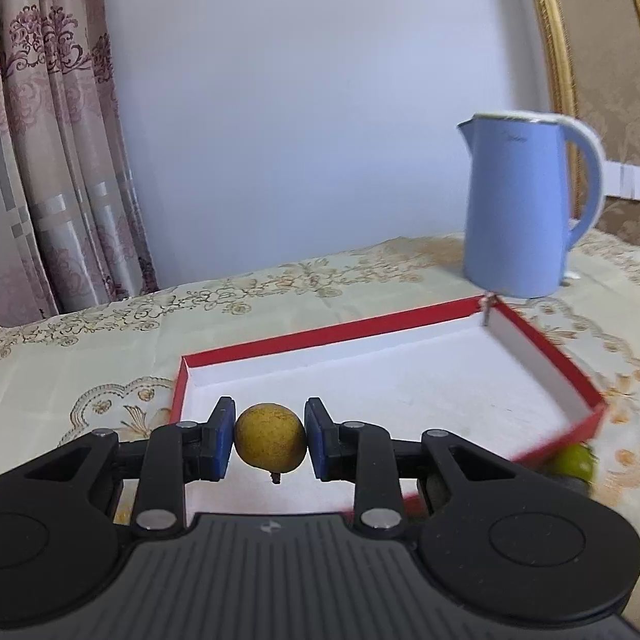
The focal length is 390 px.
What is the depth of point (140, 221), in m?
1.241
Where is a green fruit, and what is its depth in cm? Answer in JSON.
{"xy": [575, 460], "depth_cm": 17.1}
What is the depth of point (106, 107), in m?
1.017
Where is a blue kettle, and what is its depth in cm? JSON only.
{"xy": [518, 238], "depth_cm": 39.6}
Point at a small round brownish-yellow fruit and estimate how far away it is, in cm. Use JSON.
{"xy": [271, 437], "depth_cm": 12.8}
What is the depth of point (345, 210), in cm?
109.4
